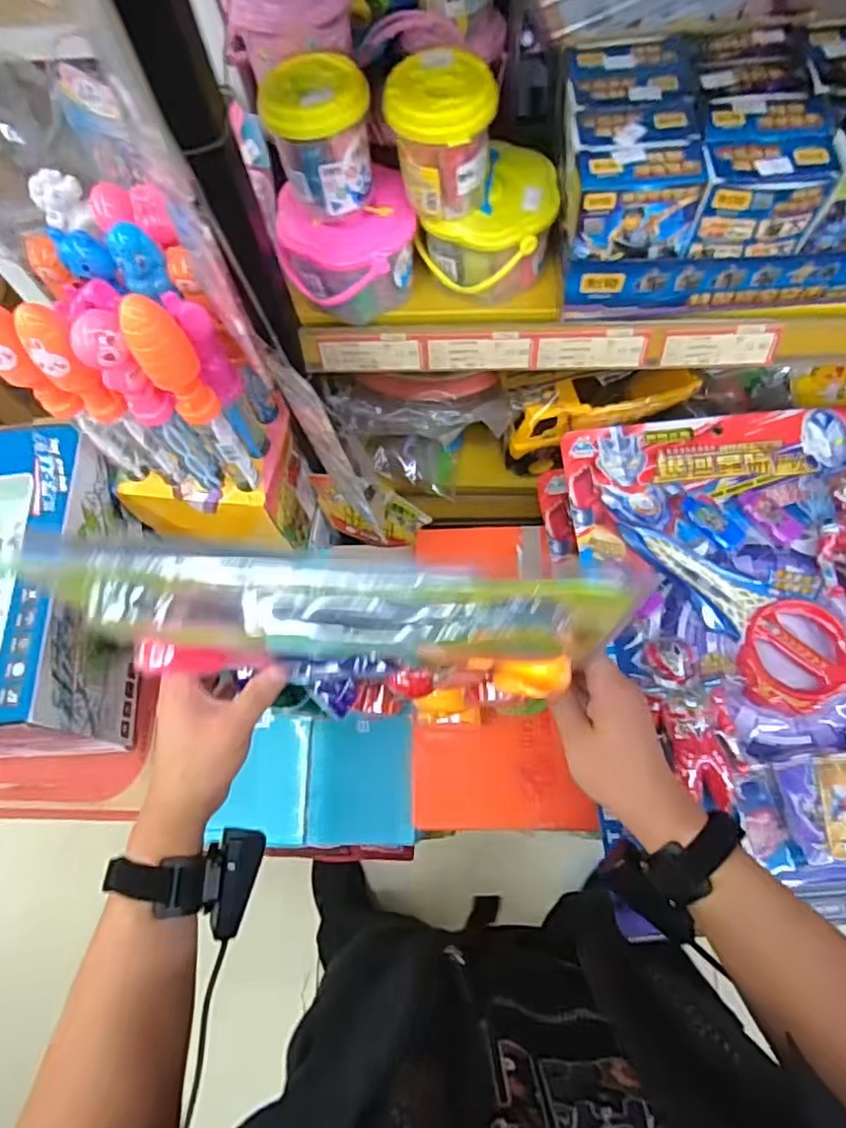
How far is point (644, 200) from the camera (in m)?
0.42
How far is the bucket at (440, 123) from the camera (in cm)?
43.7
